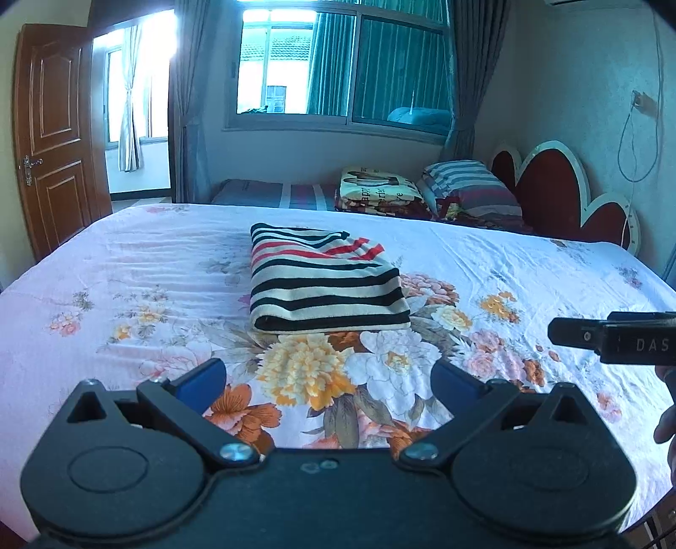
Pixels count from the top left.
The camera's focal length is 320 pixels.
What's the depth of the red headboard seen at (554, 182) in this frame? 1.42 m
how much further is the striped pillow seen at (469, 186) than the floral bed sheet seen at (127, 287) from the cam 1.14 m
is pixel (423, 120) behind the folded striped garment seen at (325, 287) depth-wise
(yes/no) yes
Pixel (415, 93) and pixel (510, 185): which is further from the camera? pixel (415, 93)
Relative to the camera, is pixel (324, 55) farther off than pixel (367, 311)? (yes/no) yes
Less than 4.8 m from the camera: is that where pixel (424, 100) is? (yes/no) yes
